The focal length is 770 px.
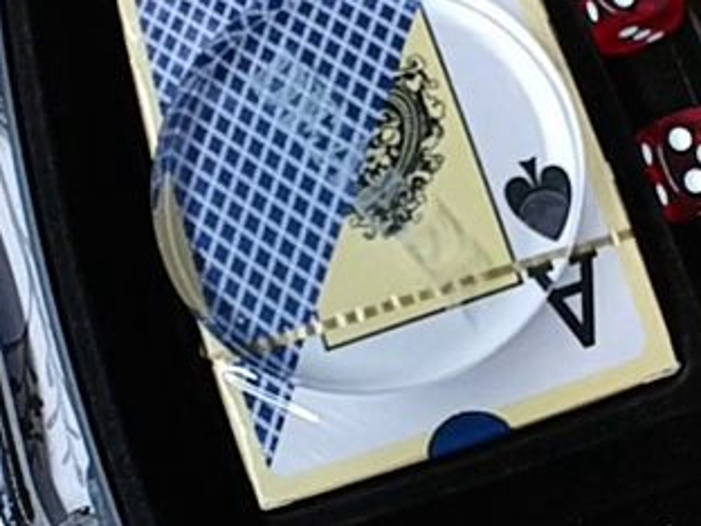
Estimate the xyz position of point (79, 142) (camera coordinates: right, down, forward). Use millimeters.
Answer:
(-41, -18, 110)

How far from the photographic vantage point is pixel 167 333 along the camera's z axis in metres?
0.111

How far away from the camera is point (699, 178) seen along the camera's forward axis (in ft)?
0.347

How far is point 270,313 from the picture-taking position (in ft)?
0.348

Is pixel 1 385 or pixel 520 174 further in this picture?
pixel 1 385

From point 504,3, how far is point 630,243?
0.133 feet

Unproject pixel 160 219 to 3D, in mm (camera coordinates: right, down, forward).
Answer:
(-27, -6, 108)

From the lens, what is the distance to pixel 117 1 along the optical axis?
4.72 inches

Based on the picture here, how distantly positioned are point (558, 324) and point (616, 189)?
0.83 inches

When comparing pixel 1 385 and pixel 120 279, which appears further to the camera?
pixel 1 385

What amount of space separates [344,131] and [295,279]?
22 mm

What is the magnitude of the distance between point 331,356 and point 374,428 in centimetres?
1.2

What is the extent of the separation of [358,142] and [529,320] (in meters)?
0.034

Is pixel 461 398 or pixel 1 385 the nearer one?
pixel 461 398

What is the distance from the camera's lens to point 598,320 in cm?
10.2

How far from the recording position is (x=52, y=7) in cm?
11.3

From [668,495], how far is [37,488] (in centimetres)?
11.7

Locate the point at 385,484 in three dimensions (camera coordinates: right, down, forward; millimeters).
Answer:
(5, 31, 105)

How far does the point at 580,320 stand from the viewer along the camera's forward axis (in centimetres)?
10.2

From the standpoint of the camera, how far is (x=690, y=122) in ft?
0.353

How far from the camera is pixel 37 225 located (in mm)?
103
